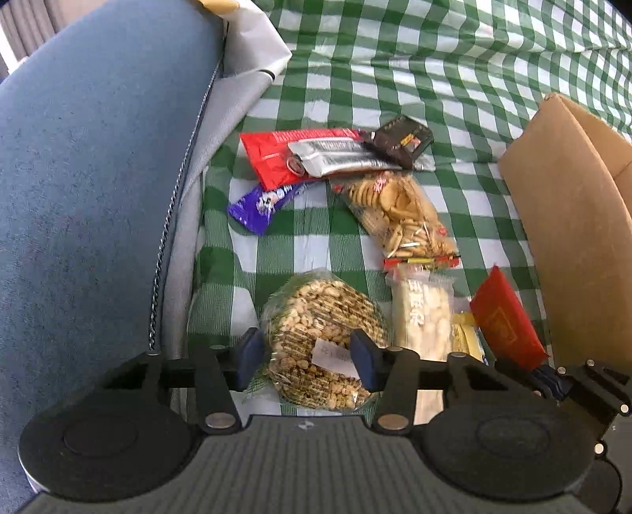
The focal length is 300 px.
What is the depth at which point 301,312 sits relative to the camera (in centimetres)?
14.1

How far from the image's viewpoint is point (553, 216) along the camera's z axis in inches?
8.40

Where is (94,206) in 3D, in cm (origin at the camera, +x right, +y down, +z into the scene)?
(-10.0, -2.7, 10.9)

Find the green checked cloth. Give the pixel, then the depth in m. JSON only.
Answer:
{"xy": [316, 245], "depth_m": 0.234}

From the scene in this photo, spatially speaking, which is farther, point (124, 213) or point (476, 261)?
point (476, 261)

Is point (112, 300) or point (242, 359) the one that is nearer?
point (242, 359)

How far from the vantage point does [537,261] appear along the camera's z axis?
24.3 centimetres

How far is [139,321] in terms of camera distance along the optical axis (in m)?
0.149

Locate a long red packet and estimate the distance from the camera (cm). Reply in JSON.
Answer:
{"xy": [273, 158], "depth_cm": 22.2}

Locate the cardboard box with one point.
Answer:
(572, 221)

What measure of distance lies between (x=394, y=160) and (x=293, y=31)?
0.944ft

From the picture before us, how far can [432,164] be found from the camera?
286mm

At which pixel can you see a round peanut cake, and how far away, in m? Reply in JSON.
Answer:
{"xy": [316, 316], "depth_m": 0.141}

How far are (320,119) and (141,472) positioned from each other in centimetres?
32.3

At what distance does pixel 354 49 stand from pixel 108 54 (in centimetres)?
36.1

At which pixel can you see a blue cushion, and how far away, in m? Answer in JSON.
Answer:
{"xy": [98, 178], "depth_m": 0.112}

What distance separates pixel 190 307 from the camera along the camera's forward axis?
181 mm

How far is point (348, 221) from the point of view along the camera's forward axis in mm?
246

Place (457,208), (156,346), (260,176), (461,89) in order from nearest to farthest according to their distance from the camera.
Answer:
(156,346) < (260,176) < (457,208) < (461,89)

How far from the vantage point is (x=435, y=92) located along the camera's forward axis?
340 millimetres

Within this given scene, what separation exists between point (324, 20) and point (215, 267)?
0.389 meters

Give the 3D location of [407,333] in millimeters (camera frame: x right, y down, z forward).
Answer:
(65, 45, 181)
